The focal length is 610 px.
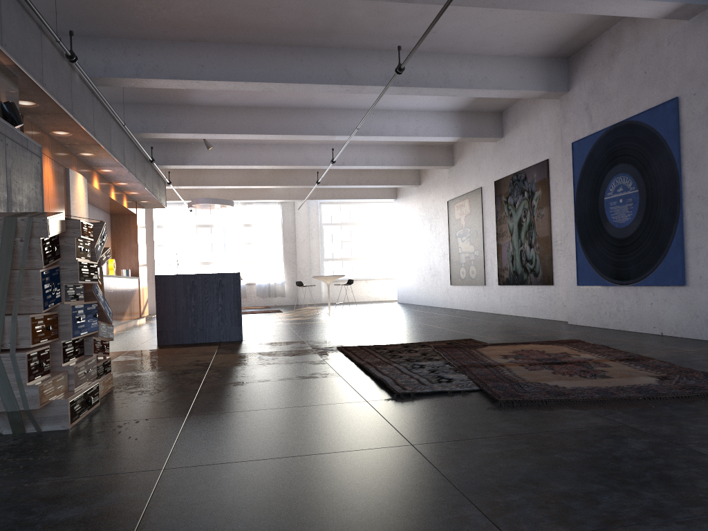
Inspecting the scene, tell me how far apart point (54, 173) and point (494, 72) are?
20.0ft

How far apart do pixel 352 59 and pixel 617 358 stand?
17.9ft

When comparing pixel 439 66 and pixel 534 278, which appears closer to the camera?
pixel 439 66

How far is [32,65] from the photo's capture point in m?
5.52

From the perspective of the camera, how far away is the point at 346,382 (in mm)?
4684

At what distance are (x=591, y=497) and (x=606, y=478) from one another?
219 millimetres

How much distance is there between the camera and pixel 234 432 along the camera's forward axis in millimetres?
3227

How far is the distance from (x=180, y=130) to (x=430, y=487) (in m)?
9.79

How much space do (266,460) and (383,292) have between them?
812 inches

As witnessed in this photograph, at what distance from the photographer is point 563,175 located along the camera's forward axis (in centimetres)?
936

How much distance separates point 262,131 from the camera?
11.0 meters

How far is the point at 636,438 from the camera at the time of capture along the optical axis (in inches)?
111

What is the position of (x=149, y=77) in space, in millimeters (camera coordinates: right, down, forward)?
(-2955, -2578, 7848)

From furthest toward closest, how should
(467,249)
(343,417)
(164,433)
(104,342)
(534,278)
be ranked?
(467,249), (534,278), (104,342), (343,417), (164,433)

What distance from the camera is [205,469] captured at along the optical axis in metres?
2.60

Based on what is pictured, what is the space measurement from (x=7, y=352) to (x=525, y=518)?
2795mm

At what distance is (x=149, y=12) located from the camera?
7.06 meters

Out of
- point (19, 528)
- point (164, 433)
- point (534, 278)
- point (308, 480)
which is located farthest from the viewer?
point (534, 278)

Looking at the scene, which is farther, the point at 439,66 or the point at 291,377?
the point at 439,66

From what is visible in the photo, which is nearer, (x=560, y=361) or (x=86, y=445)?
(x=86, y=445)

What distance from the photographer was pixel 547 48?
8.68 metres

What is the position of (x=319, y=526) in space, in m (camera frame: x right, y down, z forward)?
(-0.19, 0.78, 1.94)

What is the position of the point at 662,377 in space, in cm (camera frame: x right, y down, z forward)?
(193, 67, 419)
